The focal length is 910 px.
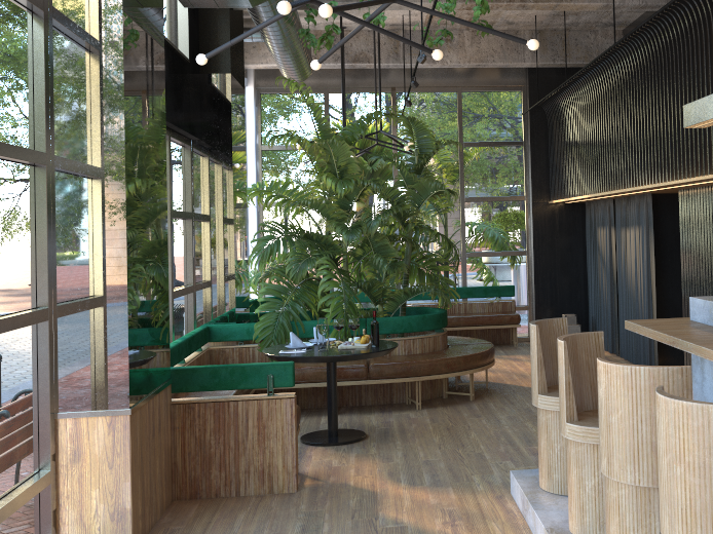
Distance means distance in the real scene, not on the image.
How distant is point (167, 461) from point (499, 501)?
2106 millimetres

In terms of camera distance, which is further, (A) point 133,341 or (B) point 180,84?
(B) point 180,84

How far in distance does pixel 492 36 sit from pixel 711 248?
17.6 ft

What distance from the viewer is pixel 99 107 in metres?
5.11

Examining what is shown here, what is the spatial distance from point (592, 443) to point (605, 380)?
2.38 ft

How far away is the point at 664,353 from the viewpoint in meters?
10.1

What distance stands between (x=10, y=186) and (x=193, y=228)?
4.39 meters

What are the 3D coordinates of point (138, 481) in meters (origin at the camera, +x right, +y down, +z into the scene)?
(-1.18, 1.17, 5.33)

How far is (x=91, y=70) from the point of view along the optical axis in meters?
5.10

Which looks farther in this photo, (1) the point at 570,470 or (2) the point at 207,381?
(2) the point at 207,381

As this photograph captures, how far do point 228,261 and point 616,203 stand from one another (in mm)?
5031

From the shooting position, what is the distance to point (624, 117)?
9.11m

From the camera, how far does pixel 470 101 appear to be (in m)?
13.3

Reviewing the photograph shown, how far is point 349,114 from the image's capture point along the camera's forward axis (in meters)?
13.3

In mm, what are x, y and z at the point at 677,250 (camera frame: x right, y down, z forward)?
(3634, -179, 10007)

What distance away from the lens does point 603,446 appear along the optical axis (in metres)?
3.78

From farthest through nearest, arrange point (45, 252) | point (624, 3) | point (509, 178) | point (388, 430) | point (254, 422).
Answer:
point (509, 178)
point (624, 3)
point (388, 430)
point (254, 422)
point (45, 252)

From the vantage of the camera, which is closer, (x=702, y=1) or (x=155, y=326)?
(x=155, y=326)

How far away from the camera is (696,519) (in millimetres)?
2826

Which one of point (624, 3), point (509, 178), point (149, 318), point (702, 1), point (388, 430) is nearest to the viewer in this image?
point (149, 318)

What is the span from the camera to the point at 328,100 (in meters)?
13.2

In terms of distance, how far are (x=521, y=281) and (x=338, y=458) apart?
22.7ft

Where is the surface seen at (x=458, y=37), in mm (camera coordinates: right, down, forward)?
(1388, -3167, 12361)
